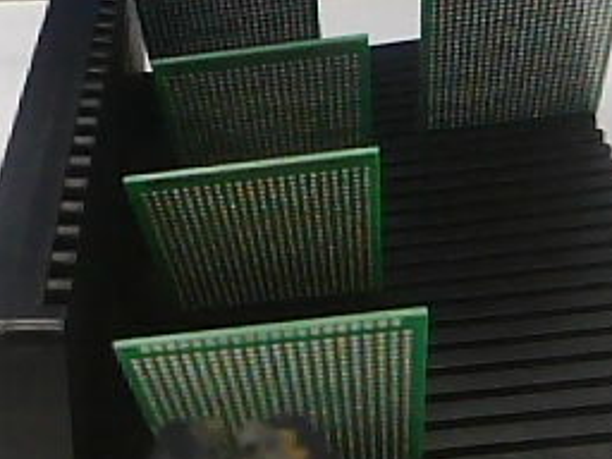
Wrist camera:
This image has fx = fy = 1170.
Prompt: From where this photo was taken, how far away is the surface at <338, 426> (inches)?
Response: Approximately 10.4in.

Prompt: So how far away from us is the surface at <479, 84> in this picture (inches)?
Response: Approximately 15.4in.

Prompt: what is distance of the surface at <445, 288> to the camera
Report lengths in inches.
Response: Approximately 13.3in.

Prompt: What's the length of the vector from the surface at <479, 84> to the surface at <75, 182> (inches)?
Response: Approximately 6.8in.

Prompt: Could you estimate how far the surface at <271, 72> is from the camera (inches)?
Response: Approximately 13.0in.

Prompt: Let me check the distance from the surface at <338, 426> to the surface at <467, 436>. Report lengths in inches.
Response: Approximately 1.6in.

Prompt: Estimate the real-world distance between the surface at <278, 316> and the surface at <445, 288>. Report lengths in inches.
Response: Approximately 1.9in.

